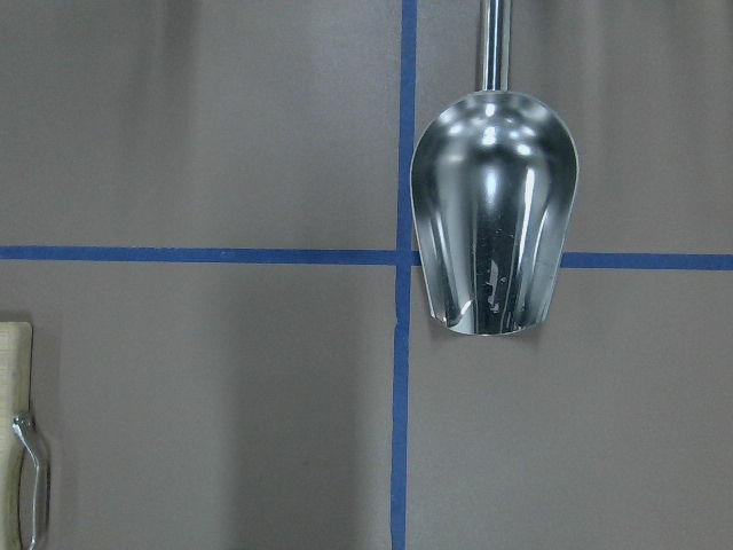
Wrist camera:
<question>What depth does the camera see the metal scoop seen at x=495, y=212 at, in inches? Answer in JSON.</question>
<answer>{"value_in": 12.3}</answer>
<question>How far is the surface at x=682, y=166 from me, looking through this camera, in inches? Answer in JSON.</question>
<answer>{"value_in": 13.3}</answer>
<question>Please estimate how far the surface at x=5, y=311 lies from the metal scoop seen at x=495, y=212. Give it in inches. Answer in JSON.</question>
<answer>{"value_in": 13.6}</answer>
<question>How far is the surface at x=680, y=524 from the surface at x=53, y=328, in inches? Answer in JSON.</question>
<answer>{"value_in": 17.1}</answer>
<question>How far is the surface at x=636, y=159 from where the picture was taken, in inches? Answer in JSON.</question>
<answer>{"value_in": 13.4}</answer>
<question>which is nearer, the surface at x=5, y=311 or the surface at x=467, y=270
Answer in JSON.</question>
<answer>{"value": "surface at x=467, y=270"}</answer>
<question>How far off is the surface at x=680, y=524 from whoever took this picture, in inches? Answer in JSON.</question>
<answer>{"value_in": 13.0}</answer>
